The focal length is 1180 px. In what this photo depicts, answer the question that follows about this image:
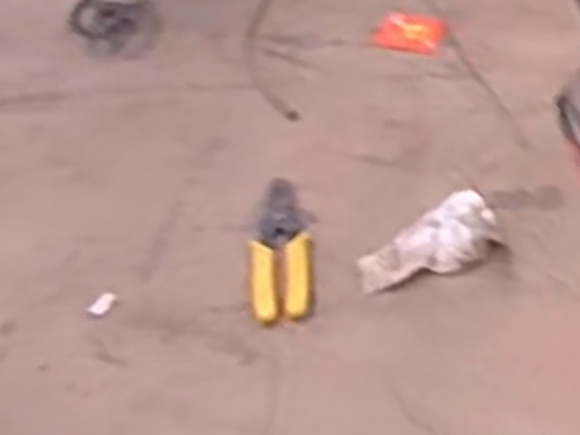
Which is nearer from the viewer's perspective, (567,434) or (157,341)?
(567,434)

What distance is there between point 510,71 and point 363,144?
170 mm

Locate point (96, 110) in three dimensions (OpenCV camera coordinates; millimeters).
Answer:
(-191, -107, 1294)

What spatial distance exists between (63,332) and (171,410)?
0.462ft

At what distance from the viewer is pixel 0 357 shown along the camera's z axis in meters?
1.112

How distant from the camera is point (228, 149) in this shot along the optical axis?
119.7 cm

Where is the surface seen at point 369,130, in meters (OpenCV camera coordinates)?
(0.079, -0.084, 1.171)

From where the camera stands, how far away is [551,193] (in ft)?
3.630

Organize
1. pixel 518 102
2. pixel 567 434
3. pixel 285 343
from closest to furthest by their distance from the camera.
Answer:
1. pixel 567 434
2. pixel 285 343
3. pixel 518 102

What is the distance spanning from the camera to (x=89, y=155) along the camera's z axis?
125.3 cm

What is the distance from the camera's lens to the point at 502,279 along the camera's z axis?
3.429ft

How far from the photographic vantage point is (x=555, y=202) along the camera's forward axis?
1.095m

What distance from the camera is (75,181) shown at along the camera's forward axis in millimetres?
1237

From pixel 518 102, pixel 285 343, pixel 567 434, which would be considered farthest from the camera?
pixel 518 102

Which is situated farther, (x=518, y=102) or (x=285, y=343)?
(x=518, y=102)

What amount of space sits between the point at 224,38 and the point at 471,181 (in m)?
0.346

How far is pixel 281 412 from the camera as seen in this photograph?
1018 mm

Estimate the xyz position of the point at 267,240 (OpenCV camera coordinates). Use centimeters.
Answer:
(-1.9, 2.2, 112.8)

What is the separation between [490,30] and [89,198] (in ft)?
1.432

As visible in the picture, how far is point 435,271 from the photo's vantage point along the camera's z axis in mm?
1066

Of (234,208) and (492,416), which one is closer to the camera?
(492,416)

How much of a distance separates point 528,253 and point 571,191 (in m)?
0.091

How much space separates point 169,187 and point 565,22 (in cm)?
42.5
